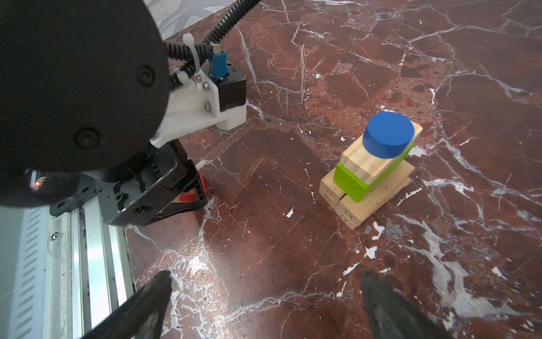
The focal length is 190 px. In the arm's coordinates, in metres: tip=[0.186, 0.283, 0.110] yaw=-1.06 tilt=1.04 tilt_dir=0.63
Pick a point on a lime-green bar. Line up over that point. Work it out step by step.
Lime-green bar: at (350, 181)
Spot straight below the gripper: (282, 288)
Offset right in the picture ≈ 0.067 m
Offset up in the picture ≈ 0.071 m
Picture right, in the arm's axes = (cos(yaw), sin(yaw)) = (cos(-1.06), sin(-1.06)) = (0.489, -0.872)
Picture up, in the arm's axes = (-sin(yaw), cos(yaw)) = (0.872, 0.489)
Move = offset right * picture right + offset up * picture up = 0.067 * (0.489, -0.872) + 0.071 * (0.872, 0.489) = (0.095, -0.024) m
New position = tip + move = (0.186, 0.283) + (0.095, -0.024) = (0.281, 0.259) m
Length of the move = sqrt(0.095^2 + (-0.024)^2) = 0.098 m
Lined up already (within 0.02 m)? 0.098 >= 0.02, so no
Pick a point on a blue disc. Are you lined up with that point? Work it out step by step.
Blue disc: at (387, 138)
Spot straight below the gripper: (282, 288)
Offset right in the picture ≈ 0.088 m
Offset up in the picture ≈ 0.081 m
Picture right, in the arm's axes = (cos(yaw), sin(yaw)) = (cos(-1.06), sin(-1.06)) = (0.489, -0.872)
Picture up, in the arm's axes = (-sin(yaw), cos(yaw)) = (0.872, 0.489)
Move = offset right * picture right + offset up * picture up = 0.088 * (0.489, -0.872) + 0.081 * (0.872, 0.489) = (0.114, -0.037) m
New position = tip + move = (0.186, 0.283) + (0.114, -0.037) = (0.300, 0.246) m
Length of the move = sqrt(0.114^2 + (-0.037)^2) = 0.120 m
Lined up (within 0.02 m)? 0.120 >= 0.02, so no
